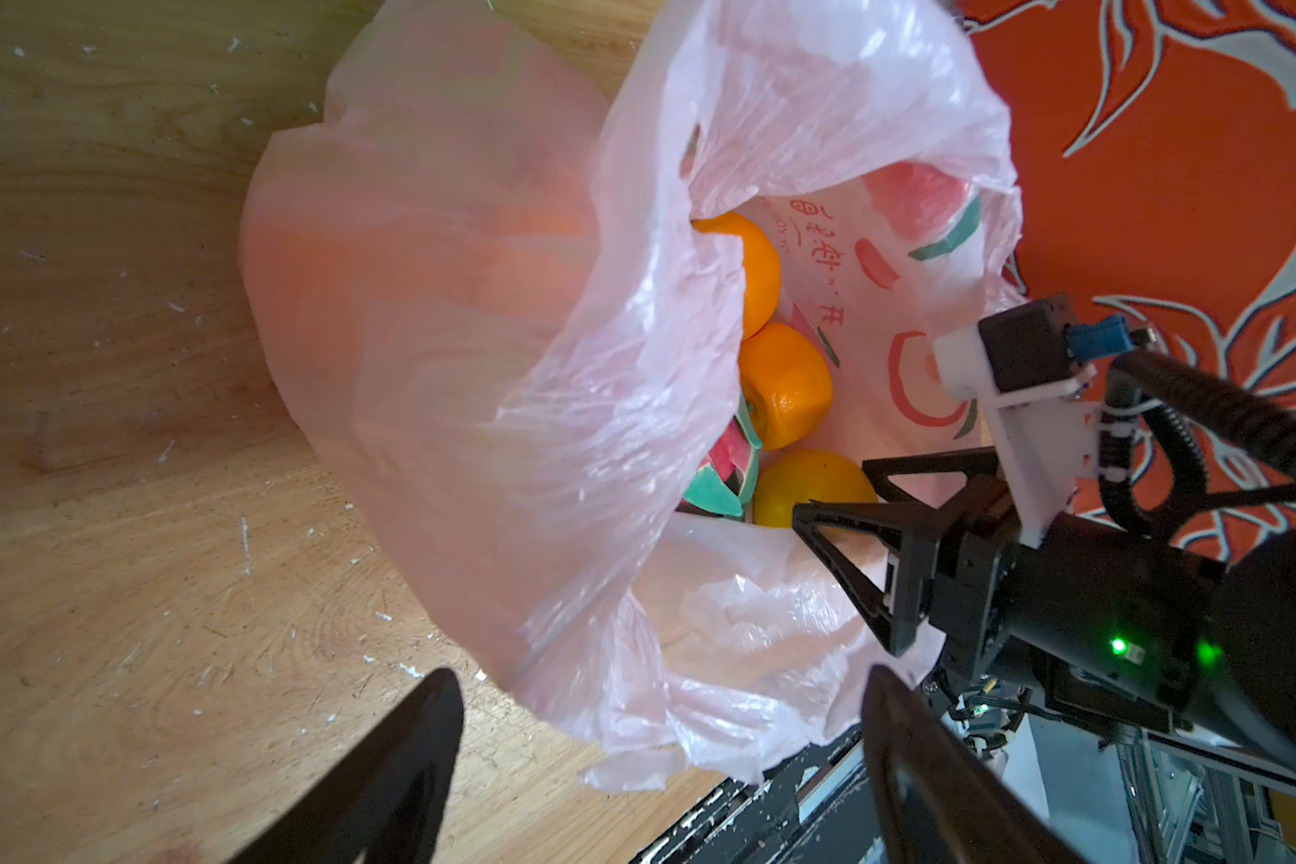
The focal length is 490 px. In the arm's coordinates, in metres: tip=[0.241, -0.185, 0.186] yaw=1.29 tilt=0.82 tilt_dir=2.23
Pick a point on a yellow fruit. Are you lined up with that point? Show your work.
Yellow fruit: pixel (813, 475)
Going straight down, the gripper lands at: (466, 579)
Gap right in the picture: about 0.179 m
Gap up in the picture: about 0.050 m
Picture right, in the arm's axes = (cos(yaw), sin(yaw)) = (cos(1.29), sin(1.29)) = (0.277, 0.961)
Picture up, in the arm's axes = (-sin(yaw), cos(yaw)) = (-0.961, 0.277)
Move = gap right * picture right + gap up * picture up = 0.179 * (0.277, 0.961) + 0.050 * (-0.961, 0.277) = (0.002, 0.186) m
New position = tip + move = (0.241, -0.185) + (0.002, 0.186) = (0.243, 0.001) m
Distance to move = sqrt(0.002^2 + 0.186^2) = 0.186 m
Lined up (within 0.02 m)? 0.186 >= 0.02, so no
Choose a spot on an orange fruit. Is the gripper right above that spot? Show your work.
Orange fruit: pixel (784, 373)
Going straight down, the gripper lands at: (466, 579)
Gap right in the picture: about 0.150 m
Gap up in the picture: about 0.103 m
Picture right, in the arm's axes = (cos(yaw), sin(yaw)) = (cos(1.29), sin(1.29)) = (0.277, 0.961)
Picture up, in the arm's axes = (-sin(yaw), cos(yaw)) = (-0.961, 0.277)
Move = gap right * picture right + gap up * picture up = 0.150 * (0.277, 0.961) + 0.103 * (-0.961, 0.277) = (-0.057, 0.173) m
New position = tip + move = (0.241, -0.185) + (-0.057, 0.173) = (0.184, -0.012) m
Distance to move = sqrt((-0.057)^2 + 0.173^2) = 0.182 m
Lined up (within 0.02 m)? 0.182 >= 0.02, so no
